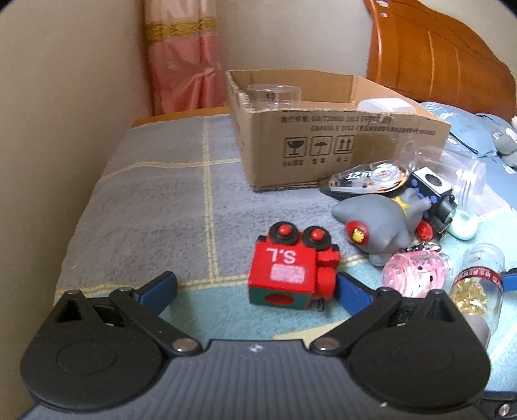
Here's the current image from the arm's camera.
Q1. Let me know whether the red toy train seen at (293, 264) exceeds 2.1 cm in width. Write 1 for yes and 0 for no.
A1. 1

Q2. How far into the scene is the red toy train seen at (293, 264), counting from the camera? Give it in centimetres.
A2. 12.9 cm.

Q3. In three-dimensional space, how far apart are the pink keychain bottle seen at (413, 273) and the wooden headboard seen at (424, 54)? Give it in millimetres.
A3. 1249 mm.

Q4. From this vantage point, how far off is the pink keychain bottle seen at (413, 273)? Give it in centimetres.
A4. 12.1 cm.

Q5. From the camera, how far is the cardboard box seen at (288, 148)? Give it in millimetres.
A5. 192 mm.

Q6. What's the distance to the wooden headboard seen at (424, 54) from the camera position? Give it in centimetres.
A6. 73.9 cm.

